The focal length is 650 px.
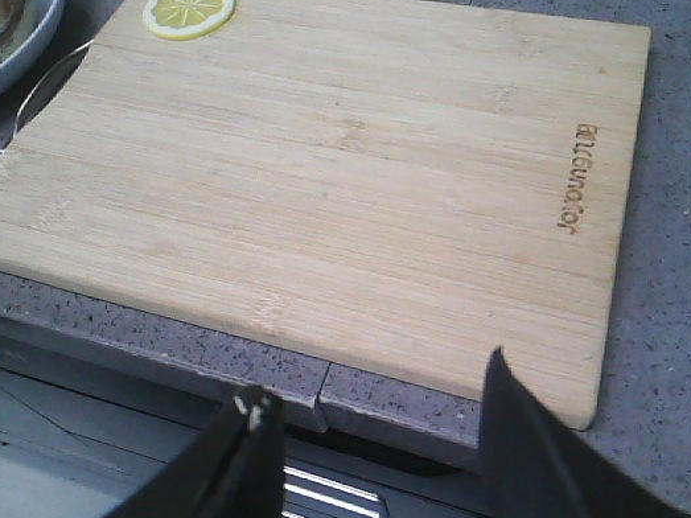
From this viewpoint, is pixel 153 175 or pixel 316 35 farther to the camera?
pixel 316 35

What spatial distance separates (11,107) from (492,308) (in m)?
0.323

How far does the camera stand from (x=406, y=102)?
1.165 feet

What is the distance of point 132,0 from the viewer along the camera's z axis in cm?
43.3

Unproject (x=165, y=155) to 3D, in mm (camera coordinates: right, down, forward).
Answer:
(-97, -56, 354)

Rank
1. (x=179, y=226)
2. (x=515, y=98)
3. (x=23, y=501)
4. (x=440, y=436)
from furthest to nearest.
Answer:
(x=23, y=501)
(x=515, y=98)
(x=179, y=226)
(x=440, y=436)

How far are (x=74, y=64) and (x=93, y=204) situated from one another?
0.435ft

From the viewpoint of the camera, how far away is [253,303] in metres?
0.298

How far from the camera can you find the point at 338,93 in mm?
365

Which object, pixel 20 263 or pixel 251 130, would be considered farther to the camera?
pixel 251 130

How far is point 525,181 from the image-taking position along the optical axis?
0.317 m

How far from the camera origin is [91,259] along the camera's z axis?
322 millimetres

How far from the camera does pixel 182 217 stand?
33.0cm

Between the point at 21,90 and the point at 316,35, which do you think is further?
the point at 21,90

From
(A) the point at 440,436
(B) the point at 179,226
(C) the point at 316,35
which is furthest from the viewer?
(C) the point at 316,35

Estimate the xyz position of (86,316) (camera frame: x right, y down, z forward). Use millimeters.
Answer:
(-126, 28, 322)

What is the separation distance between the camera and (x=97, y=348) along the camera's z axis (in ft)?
1.054

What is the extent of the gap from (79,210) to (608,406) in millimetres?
270

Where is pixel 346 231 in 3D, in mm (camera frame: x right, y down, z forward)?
(1, -13, 313)

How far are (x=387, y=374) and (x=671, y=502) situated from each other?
11.9 centimetres

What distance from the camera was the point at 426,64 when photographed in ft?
1.214

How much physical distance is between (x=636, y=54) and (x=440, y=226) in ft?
0.514

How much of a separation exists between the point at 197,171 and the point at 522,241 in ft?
0.560
